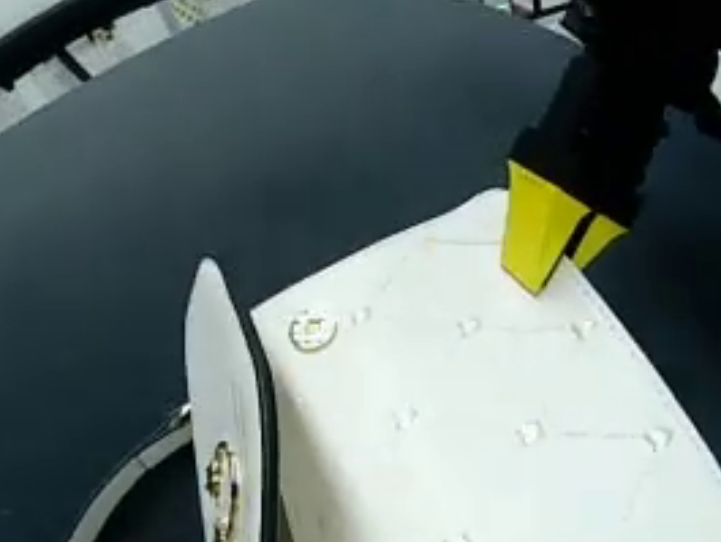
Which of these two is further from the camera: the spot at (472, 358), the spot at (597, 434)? spot at (472, 358)
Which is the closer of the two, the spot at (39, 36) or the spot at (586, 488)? spot at (586, 488)
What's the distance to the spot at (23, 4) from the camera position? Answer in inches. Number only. 45.2
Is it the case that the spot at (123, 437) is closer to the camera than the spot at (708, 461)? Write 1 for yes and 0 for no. 0
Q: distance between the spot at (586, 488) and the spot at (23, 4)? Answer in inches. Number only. 60.0
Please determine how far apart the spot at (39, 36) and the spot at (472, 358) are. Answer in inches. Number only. 54.1
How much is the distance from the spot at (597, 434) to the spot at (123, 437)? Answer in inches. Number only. 8.4
